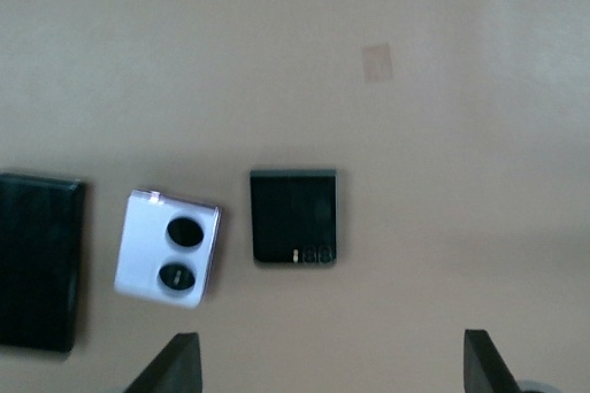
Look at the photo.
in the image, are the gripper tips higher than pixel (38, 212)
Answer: no
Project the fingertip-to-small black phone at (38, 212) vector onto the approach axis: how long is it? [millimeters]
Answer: 207 mm
